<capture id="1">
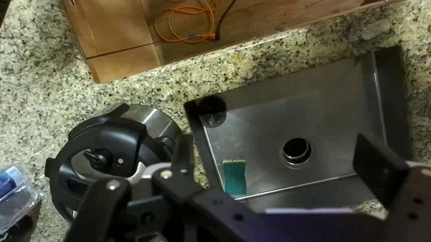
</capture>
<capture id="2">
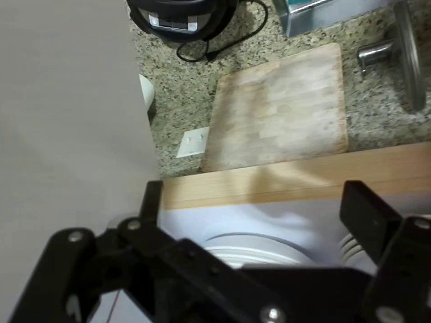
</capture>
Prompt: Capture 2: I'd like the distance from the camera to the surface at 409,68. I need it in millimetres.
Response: I'd estimate 592 millimetres.

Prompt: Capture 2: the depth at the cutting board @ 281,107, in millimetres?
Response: Its depth is about 901 millimetres.

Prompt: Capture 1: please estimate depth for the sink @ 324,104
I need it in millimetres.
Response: Looks like 849 millimetres.

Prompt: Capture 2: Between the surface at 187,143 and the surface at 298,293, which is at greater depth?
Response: I think the surface at 187,143.

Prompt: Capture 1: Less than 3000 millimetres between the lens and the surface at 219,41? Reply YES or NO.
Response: YES

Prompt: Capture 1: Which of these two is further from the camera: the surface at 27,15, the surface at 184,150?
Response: The surface at 27,15 is the farther one.

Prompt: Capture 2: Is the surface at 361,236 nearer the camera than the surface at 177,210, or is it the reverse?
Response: Pretty sure it's the surface at 361,236.

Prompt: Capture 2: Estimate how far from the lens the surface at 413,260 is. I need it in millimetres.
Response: About 95 millimetres from the camera.

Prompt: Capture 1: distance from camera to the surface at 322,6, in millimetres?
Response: Depth: 1387 millimetres.

